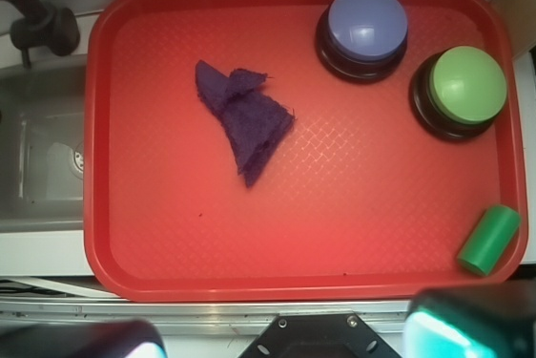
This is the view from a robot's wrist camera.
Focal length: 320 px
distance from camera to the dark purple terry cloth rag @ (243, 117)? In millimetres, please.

It's about 280 millimetres away.

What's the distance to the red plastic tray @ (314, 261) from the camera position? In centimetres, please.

It's about 29.0 centimetres away.

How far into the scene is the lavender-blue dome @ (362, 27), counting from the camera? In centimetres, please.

27.1 centimetres.

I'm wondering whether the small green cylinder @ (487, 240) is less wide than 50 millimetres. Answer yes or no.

yes

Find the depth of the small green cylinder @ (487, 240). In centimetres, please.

It's 27.5 centimetres away.

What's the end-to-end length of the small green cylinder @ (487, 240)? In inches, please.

My estimate is 2.7 inches.

